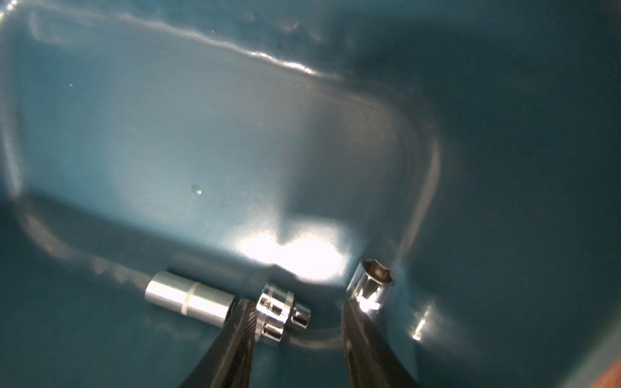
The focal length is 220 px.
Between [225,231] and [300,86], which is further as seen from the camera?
[225,231]

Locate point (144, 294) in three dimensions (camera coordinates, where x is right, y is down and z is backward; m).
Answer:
(-0.097, 0.059, -0.135)

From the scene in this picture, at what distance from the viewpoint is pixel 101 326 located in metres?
0.115

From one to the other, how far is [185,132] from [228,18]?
0.166 ft

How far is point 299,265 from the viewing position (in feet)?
0.393

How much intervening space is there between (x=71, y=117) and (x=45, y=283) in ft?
0.295

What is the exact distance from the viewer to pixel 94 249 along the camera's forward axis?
0.135 m

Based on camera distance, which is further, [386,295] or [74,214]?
[74,214]

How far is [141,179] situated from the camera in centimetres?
11.7

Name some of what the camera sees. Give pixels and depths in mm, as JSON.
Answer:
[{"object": "box floor", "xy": [201, 134], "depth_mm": 106}, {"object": "long socket", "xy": [190, 303], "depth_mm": 121}, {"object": "small socket", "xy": [278, 311], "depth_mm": 115}]

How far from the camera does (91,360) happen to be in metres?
0.103

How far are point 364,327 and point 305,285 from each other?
0.167 feet

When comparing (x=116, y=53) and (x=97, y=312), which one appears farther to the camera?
(x=97, y=312)

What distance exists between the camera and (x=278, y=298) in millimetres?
115

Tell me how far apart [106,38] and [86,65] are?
1.7 centimetres

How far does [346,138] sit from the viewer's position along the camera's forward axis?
0.098 m

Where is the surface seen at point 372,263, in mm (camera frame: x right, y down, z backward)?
(36, 34, -111)

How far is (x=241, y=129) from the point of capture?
4.04 inches
